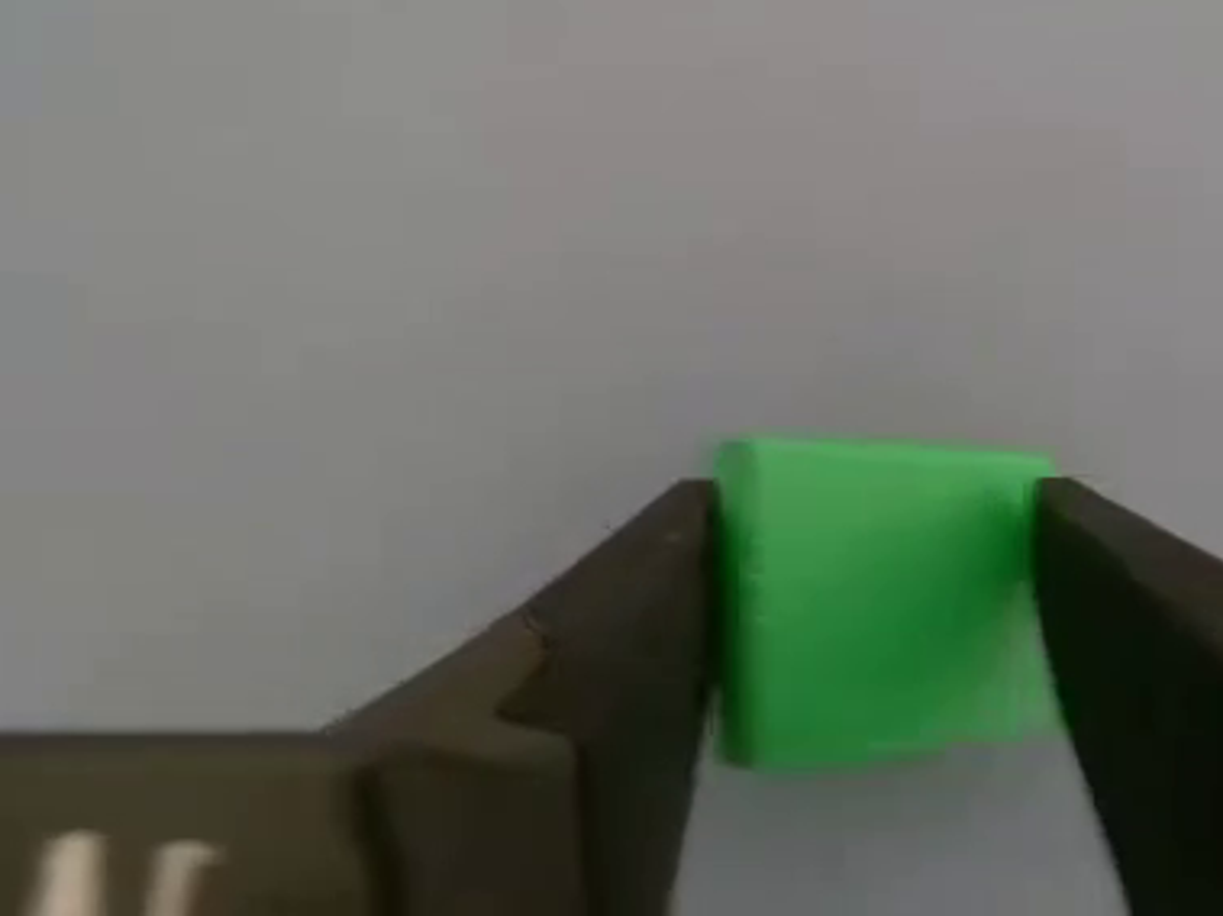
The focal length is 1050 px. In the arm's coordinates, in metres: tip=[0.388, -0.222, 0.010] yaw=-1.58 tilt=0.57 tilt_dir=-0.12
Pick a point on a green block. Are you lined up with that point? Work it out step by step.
Green block: at (882, 598)
Spot straight below the gripper: (868, 518)
Gap right in the picture ≈ 0.000 m
Gap up in the picture ≈ -0.007 m
Picture right, in the arm's axes = (cos(yaw), sin(yaw)) = (cos(-1.58), sin(-1.58)) = (-0.009, -1.000)
Picture up, in the arm's axes = (-sin(yaw), cos(yaw)) = (1.000, -0.009)
Move = gap right × picture right + gap up × picture up = 0.000 × (-0.009, -1.000) + (-0.007) × (1.000, -0.009) = (-0.007, 0.000) m
Goal = tip + move = (0.388, -0.222) + (-0.007, 0.000) = (0.381, -0.222) m
Length of the move = √((-0.007)² + 0.000²) = 0.007 m
Lined up (within 0.02 m)? 0.007 < 0.02, so yes
